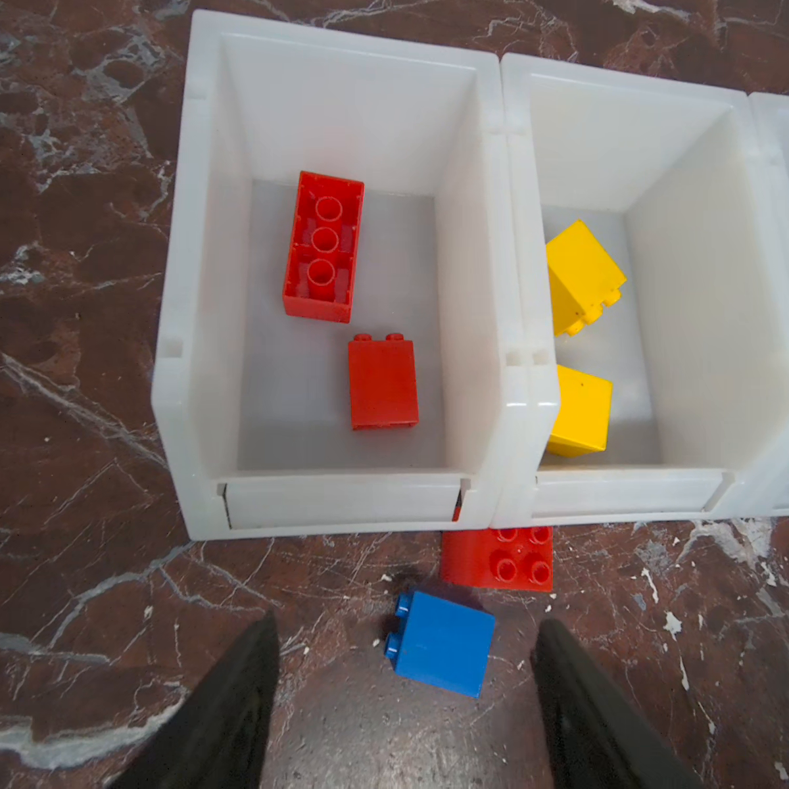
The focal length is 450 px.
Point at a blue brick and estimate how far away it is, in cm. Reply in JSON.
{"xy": [443, 645], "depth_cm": 19.1}
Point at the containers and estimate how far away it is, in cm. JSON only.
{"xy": [344, 502], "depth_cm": 17.4}
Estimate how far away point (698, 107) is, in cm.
20.1
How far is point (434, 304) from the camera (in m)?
0.239
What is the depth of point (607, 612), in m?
0.222
